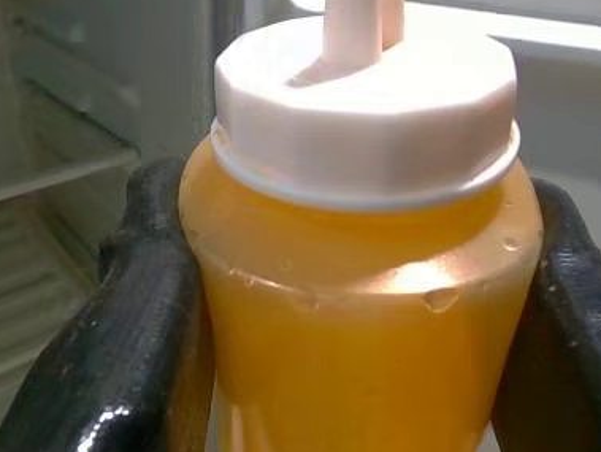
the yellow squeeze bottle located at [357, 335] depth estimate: 6.3 cm.
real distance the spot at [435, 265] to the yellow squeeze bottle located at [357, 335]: 1.0 cm.
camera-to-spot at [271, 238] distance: 6.5 cm.
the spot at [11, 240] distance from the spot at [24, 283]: 7.0 cm.
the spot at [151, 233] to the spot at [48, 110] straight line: 59.5 cm.
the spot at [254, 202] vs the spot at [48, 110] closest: The spot at [254, 202].
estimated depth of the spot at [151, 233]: 7.2 cm.
